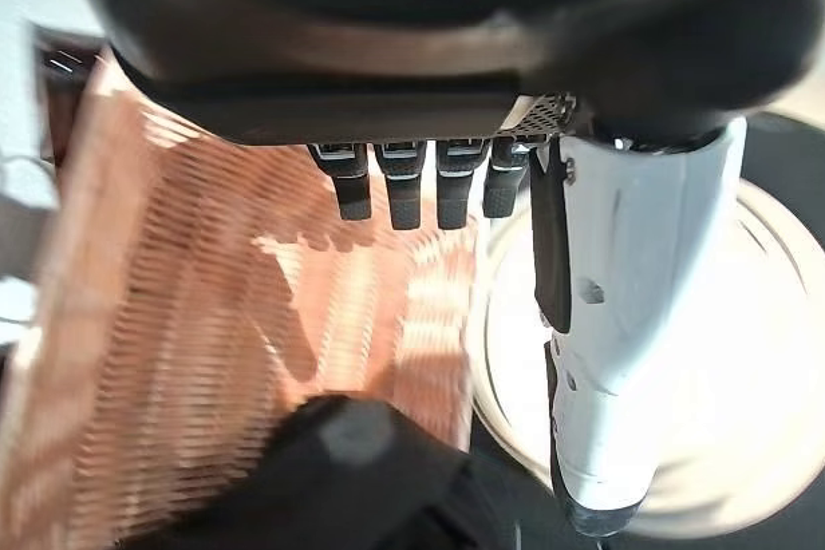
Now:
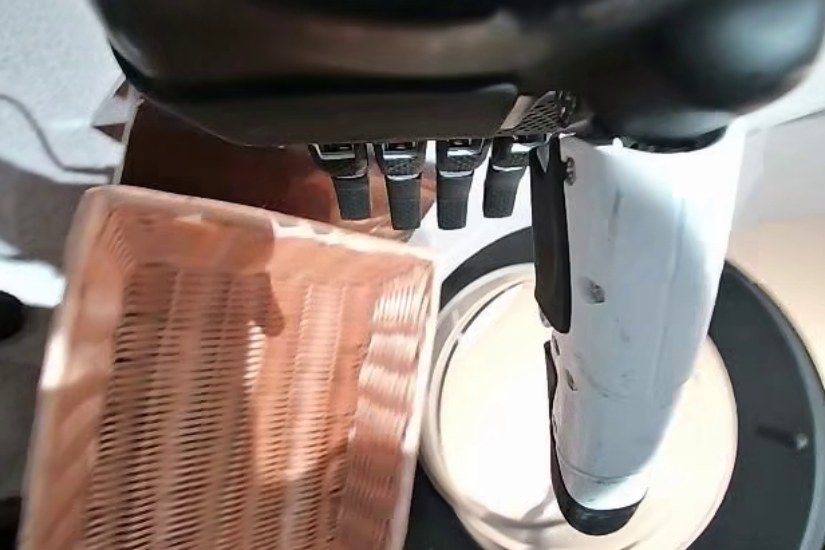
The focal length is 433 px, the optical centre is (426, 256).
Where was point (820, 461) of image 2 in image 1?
out of view
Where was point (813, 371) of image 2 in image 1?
out of view
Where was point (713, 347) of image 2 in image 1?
[799, 231]
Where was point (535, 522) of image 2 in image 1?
hidden
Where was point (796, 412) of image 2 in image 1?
out of view
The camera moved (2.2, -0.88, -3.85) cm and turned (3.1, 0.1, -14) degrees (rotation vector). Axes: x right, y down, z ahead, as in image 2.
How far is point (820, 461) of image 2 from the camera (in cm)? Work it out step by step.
Same point in image 1: out of view, so can't triangulate
Depth by eye ≈ 23.4 cm
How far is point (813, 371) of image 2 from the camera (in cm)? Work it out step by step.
Same point in image 1: out of view, so can't triangulate
Depth by eye ≈ 26.1 cm
